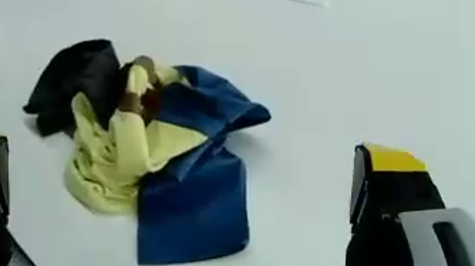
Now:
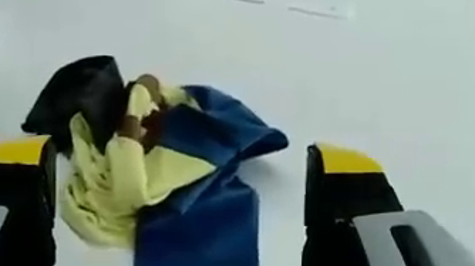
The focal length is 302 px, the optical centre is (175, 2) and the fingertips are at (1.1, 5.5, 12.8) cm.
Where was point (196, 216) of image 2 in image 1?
[192, 183]
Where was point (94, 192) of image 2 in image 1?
[99, 165]
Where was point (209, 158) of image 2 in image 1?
[201, 130]
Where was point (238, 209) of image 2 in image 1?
[227, 176]
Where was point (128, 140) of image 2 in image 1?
[130, 114]
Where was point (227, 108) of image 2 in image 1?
[216, 86]
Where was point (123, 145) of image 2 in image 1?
[125, 119]
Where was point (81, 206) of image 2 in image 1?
[87, 179]
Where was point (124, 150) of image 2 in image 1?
[127, 123]
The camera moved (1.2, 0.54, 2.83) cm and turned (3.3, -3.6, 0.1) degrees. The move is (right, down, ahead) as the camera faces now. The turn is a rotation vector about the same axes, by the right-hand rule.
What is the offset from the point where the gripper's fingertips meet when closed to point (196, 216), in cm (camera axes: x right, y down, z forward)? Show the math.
Same point in image 1: (192, 183)
Lens distortion: too large to triangulate
Estimated depth ≈ 17.9 cm
Right of the camera ≈ 1.6 cm
Down from the camera ≈ 15.5 cm
Offset = (right, down, depth) − fingertips = (1.6, 15.5, 17.9) − (1.1, 5.5, 12.8) = (0.5, 10.0, 5.1) cm
Is that point where the fingertips would close? no
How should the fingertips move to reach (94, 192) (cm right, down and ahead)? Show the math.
Same point in image 1: (99, 165)
Lens distortion: too large to triangulate
Estimated depth ≈ 19.5 cm
Right of the camera ≈ -6.3 cm
Down from the camera ≈ 14.7 cm
Offset = (right, down, depth) − fingertips = (-6.3, 14.7, 19.5) − (1.1, 5.5, 12.8) = (-7.4, 9.2, 6.7) cm
Is that point where the fingertips would close? no
